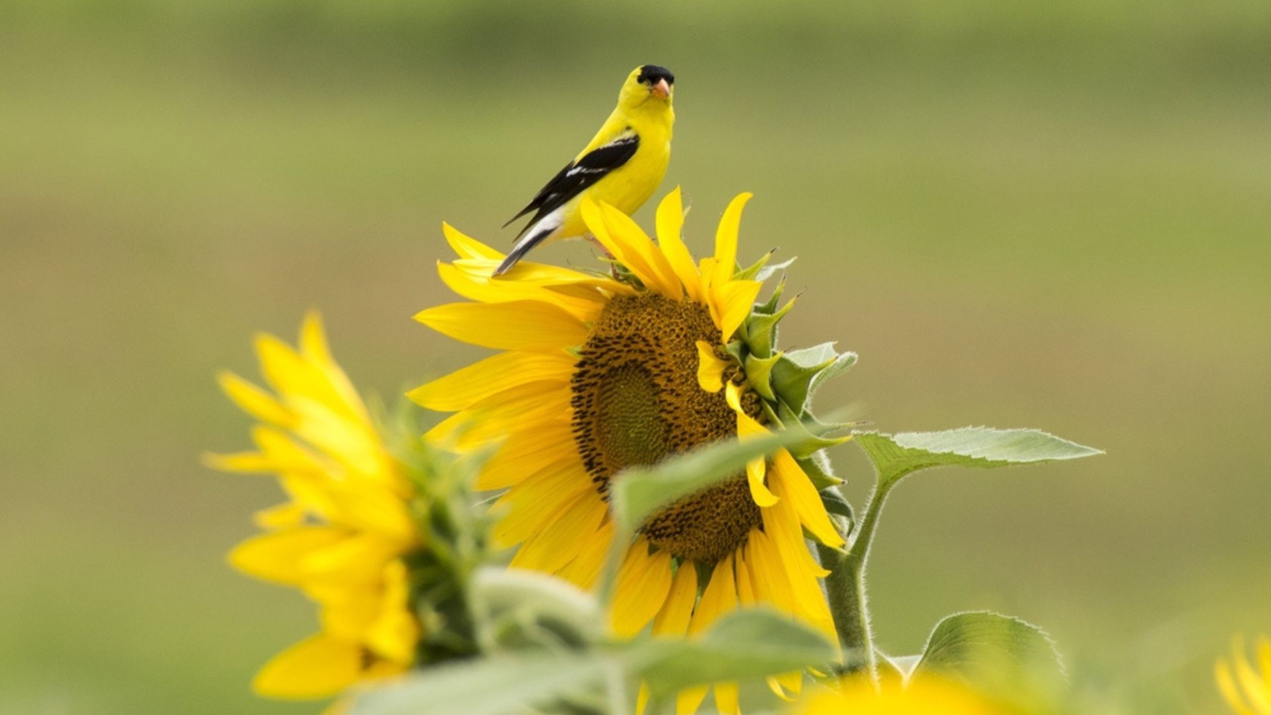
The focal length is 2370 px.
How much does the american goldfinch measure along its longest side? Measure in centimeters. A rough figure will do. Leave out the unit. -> 13
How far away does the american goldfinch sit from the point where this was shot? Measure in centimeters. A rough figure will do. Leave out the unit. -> 116
